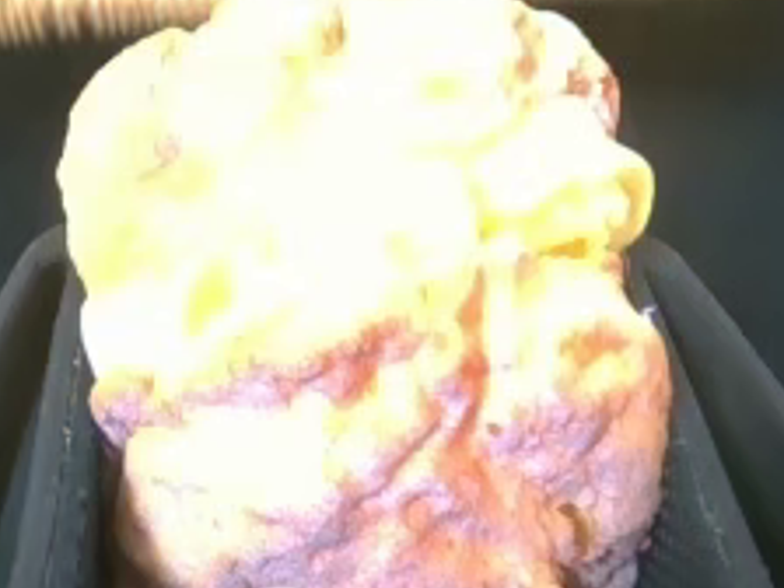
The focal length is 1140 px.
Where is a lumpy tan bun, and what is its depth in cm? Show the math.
Location: (351, 470)
Endpoints: (104, 428), (668, 365)
Size in the image = sqrt((668 - 104)^2 + (428 - 365)^2) = 568 px
True size: about 4.6 cm
Depth = focal length * true size / size in the image = 1140 * 4.6 / 568 = 9.2 cm
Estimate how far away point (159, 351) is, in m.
0.090
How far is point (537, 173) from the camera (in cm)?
9.3
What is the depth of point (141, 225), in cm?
9.5
